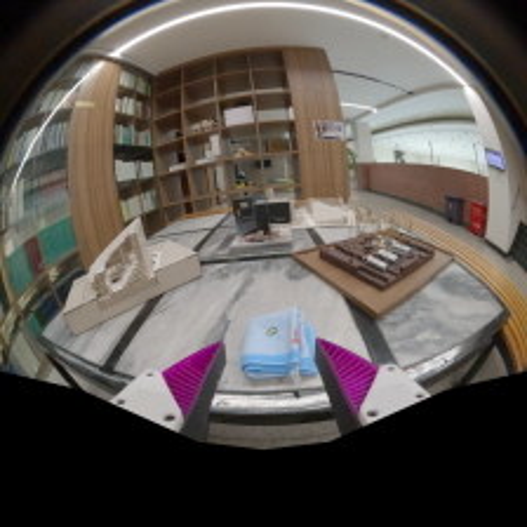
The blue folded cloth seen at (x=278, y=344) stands 0.06 m high.
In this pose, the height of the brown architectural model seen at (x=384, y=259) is 0.05 m.
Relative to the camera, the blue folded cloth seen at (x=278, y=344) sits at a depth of 0.35 m.
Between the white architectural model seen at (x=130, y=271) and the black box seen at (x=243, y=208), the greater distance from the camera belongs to the black box.
